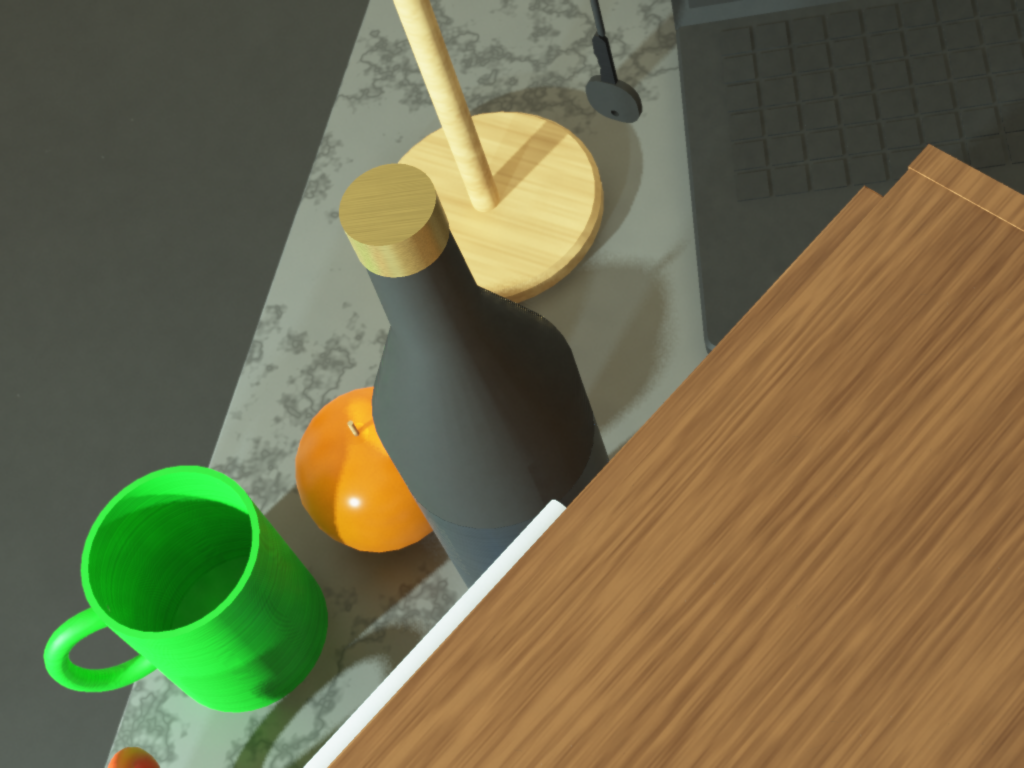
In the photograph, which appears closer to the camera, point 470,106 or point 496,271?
point 496,271

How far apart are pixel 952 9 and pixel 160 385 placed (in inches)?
41.23

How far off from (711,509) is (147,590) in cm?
40.5

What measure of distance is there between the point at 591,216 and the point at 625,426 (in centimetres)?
11.6

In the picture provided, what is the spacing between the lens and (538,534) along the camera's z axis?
49.2 cm

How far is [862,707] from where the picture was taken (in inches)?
14.61

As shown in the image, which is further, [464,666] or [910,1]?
[910,1]

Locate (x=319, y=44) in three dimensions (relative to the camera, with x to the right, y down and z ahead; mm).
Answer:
(-223, -392, 1870)

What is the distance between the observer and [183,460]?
1627 mm

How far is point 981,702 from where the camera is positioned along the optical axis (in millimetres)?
366

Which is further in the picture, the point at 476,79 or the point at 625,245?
the point at 476,79

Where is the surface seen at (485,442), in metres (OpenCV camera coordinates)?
(-0.009, 0.020, 0.550)

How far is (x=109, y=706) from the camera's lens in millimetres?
1510

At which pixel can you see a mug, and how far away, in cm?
(182,577), 76.3 cm

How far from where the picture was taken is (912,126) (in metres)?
0.807

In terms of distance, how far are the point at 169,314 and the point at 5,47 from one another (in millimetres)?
492

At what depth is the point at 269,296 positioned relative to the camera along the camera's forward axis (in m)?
0.854

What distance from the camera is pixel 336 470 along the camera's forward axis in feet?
2.345
